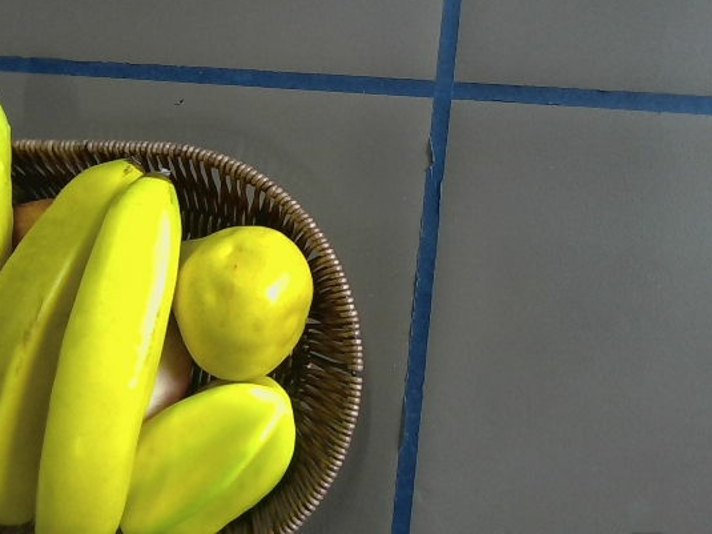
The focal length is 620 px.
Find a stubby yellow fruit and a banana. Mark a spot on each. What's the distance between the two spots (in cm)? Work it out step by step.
Stubby yellow fruit: pixel (241, 301), depth ≈ 28.0 cm
Banana: pixel (120, 310), depth ≈ 26.5 cm
Gap across the image ≈ 4.9 cm
Depth gap = 28.0 - 26.5 = 1.5 cm
Straight-line distance = sqrt(gap across the image^2 + depth gap^2) = sqrt(4.9^2 + 1.5^2) = 5.1 cm
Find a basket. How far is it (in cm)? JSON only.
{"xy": [221, 191], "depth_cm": 34.3}
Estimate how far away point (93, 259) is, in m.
0.275
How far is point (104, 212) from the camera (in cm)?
29.7
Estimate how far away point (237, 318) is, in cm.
28.0
